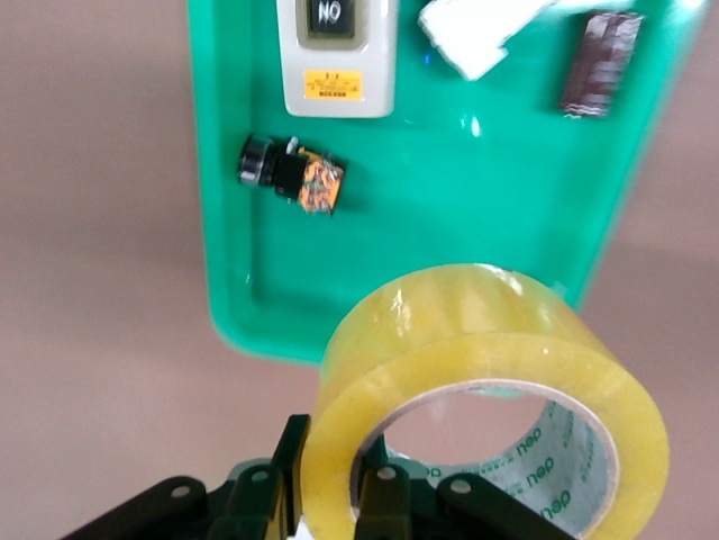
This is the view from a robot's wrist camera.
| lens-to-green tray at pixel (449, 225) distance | 312mm. |
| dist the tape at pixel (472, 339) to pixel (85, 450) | 548mm. |
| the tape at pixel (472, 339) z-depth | 108mm. |
